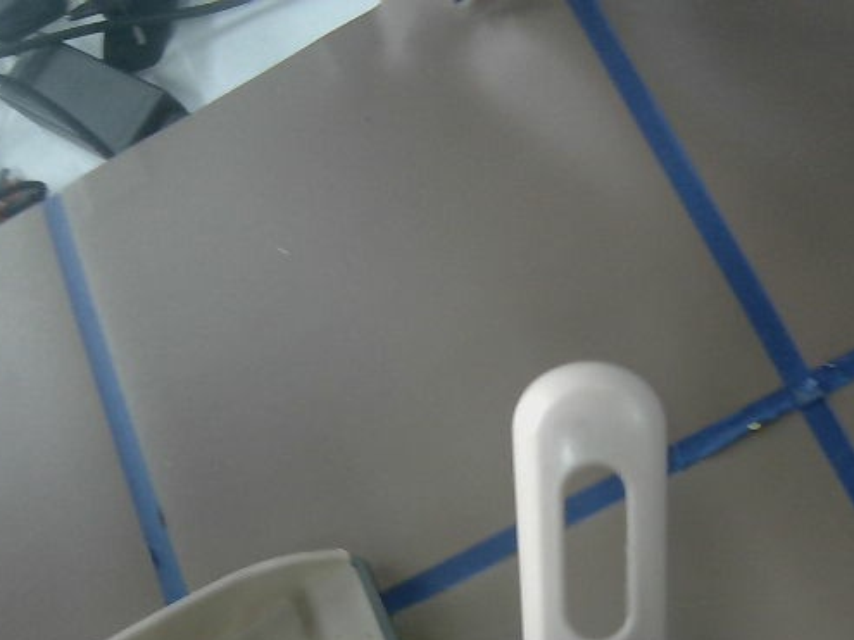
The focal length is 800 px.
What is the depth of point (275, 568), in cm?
30.8
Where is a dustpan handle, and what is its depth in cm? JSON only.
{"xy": [589, 413], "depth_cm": 13.2}
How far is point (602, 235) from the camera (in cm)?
30.9
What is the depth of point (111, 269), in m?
0.352
